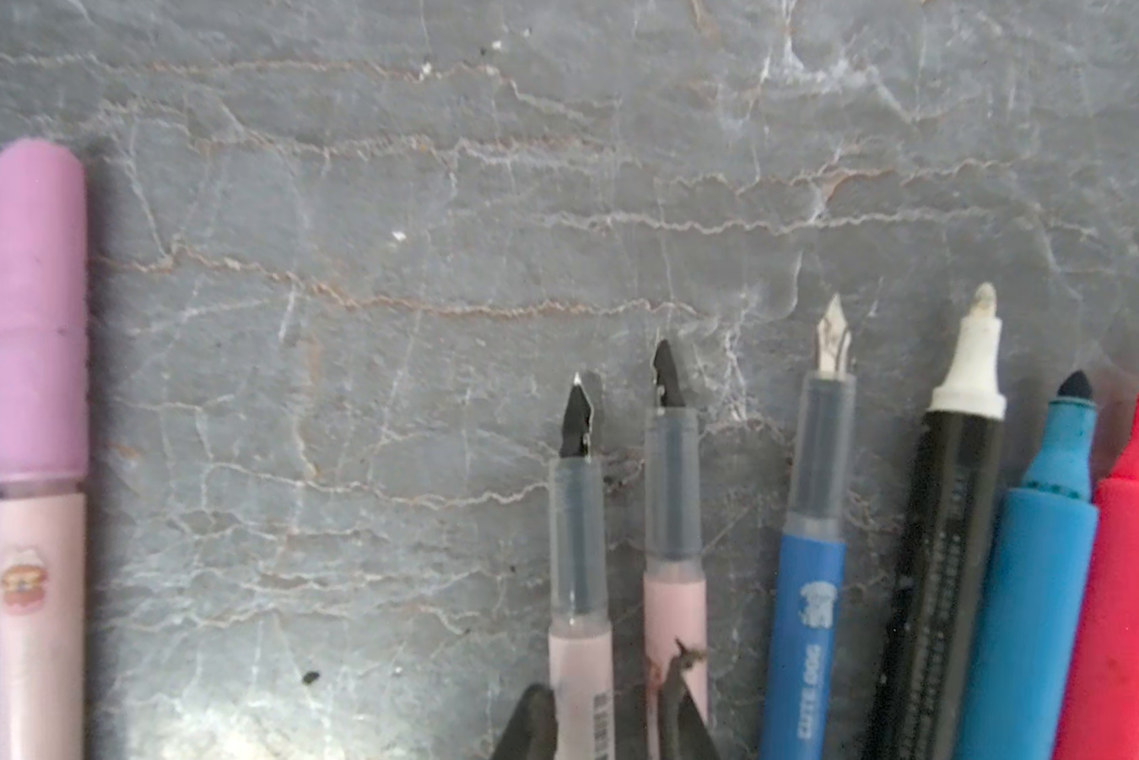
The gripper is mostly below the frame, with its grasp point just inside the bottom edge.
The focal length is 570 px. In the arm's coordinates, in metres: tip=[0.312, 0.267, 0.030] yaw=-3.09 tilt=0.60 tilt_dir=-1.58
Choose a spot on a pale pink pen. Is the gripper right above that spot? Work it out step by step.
Pale pink pen: pixel (576, 607)
Going straight down, the gripper lands at: (597, 702)
Gap right in the picture ≈ -0.004 m
Gap up in the picture ≈ 0.015 m
Picture right, in the arm's axes = (cos(yaw), sin(yaw)) = (cos(-3.09), sin(-3.09)) = (-0.999, -0.052)
Picture up, in the arm's axes = (-sin(yaw), cos(yaw)) = (0.052, -0.999)
Move = gap right × picture right + gap up × picture up = -0.004 × (-0.999, -0.052) + 0.015 × (0.052, -0.999) = (0.005, -0.015) m
Target = tip + move = (0.312, 0.267) + (0.005, -0.015) = (0.317, 0.252) m
Length of the move = √(0.005² + (-0.015)²) = 0.016 m
Lined up (within 0.02 m)? 0.016 < 0.02, so yes
